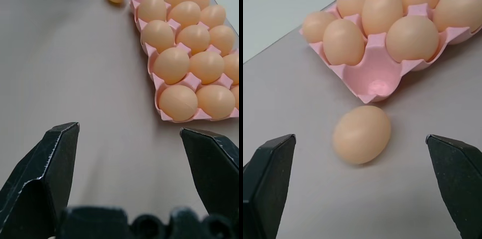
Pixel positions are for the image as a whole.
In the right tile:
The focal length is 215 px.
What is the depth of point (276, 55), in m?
0.25
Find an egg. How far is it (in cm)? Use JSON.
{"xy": [361, 135], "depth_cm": 14.3}
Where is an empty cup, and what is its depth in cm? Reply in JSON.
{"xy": [376, 86], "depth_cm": 19.3}
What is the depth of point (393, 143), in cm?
15.4
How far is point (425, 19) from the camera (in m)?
0.17
